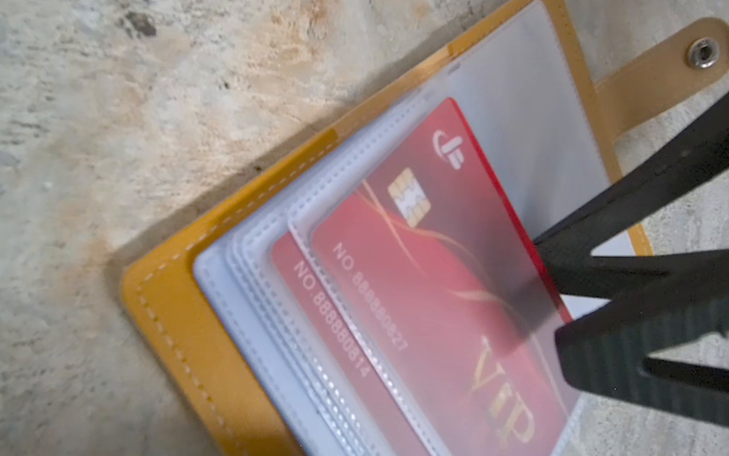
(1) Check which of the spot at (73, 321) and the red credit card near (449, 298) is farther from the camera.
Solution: The red credit card near (449, 298)
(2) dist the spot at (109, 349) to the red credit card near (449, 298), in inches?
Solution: Approx. 2.9 in
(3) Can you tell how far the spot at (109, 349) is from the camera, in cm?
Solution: Approx. 8.1 cm
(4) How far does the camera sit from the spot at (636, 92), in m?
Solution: Approx. 0.177 m
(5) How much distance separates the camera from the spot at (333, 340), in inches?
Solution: Approx. 3.7 in
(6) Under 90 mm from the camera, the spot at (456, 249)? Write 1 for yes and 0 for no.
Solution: 0
